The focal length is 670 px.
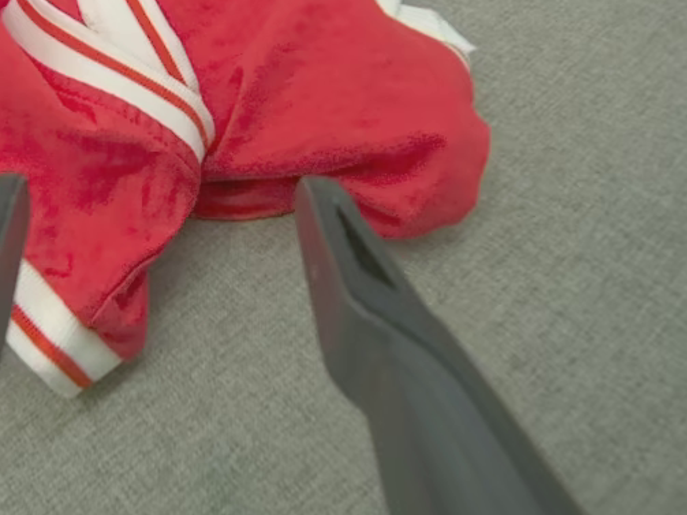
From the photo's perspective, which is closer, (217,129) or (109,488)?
(109,488)

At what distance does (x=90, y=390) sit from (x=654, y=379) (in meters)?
0.14

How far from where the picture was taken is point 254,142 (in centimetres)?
19.4

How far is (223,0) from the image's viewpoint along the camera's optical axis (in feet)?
0.72

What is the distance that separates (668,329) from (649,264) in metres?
0.02

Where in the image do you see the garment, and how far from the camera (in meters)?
(142,62), 0.184 meters

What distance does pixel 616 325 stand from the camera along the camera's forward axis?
0.641 ft

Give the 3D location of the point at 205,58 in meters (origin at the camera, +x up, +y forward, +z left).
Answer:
(0.063, 0.204, 0.041)

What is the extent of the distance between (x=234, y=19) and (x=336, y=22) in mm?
35

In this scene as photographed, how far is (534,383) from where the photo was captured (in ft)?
0.61

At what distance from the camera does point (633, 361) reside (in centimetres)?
19.0

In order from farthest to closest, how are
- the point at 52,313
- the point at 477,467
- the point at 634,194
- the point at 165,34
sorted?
1. the point at 634,194
2. the point at 165,34
3. the point at 52,313
4. the point at 477,467

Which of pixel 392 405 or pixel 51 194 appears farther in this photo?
pixel 51 194

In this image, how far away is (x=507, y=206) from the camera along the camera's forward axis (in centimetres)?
21.6

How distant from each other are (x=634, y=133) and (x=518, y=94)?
0.116ft

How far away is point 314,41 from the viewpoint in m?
0.20

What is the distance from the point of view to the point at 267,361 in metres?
0.18

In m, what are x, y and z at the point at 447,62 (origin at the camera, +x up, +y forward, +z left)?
(0.057, 0.204, -0.030)
